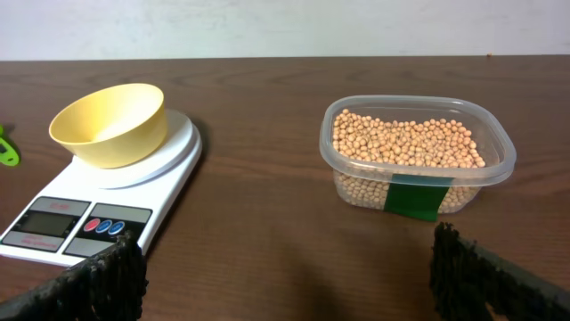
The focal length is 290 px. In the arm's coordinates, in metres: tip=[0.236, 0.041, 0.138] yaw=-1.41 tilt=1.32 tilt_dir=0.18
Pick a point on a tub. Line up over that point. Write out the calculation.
Tub: at (417, 201)
Going straight down, the gripper lands: below the image
Offset right in the image ~ 0.109 m
Offset up in the image ~ 0.125 m
Image right, in the arm's axes = (cos(yaw), sin(yaw)) = (cos(-1.41), sin(-1.41)) = (0.160, -0.987)
Image up, in the arm's axes = (-sin(yaw), cos(yaw)) = (0.987, 0.160)
Move = offset right * image right + offset up * image up = 0.109 * (0.160, -0.987) + 0.125 * (0.987, 0.160) = (0.141, -0.088) m
Goal = tip + move = (0.236, 0.041) + (0.141, -0.088) = (0.377, -0.047) m
Distance to move = sqrt(0.141**2 + (-0.088)**2) = 0.166 m
Lined up before moving (within 0.02 m)? 0.166 >= 0.02, so no
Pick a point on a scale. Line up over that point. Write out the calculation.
Scale: at (134, 193)
Going straight down, the gripper lands: below the image
Offset right in the image ~ -0.168 m
Offset up in the image ~ 0.159 m
Image right, in the arm's axes = (cos(yaw), sin(yaw)) = (cos(-1.41), sin(-1.41)) = (0.160, -0.987)
Image up, in the arm's axes = (-sin(yaw), cos(yaw)) = (0.987, 0.160)
Move = offset right * image right + offset up * image up = -0.168 * (0.160, -0.987) + 0.159 * (0.987, 0.160) = (0.130, 0.191) m
Goal = tip + move = (0.236, 0.041) + (0.130, 0.191) = (0.366, 0.232) m
Distance to move = sqrt(0.130**2 + 0.191**2) = 0.231 m
Lined up before moving (within 0.02 m)? 0.231 >= 0.02, so no
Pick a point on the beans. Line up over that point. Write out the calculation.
Beans: at (405, 142)
Going straight down, the gripper lands: below the image
Offset right in the image ~ 0.110 m
Offset up in the image ~ 0.175 m
Image right, in the arm's axes = (cos(yaw), sin(yaw)) = (cos(-1.41), sin(-1.41)) = (0.160, -0.987)
Image up, in the arm's axes = (-sin(yaw), cos(yaw)) = (0.987, 0.160)
Move = offset right * image right + offset up * image up = 0.110 * (0.160, -0.987) + 0.175 * (0.987, 0.160) = (0.190, -0.081) m
Goal = tip + move = (0.236, 0.041) + (0.190, -0.081) = (0.426, -0.040) m
Distance to move = sqrt(0.190**2 + (-0.081)**2) = 0.207 m
Lined up before moving (within 0.02 m)? 0.207 >= 0.02, so no
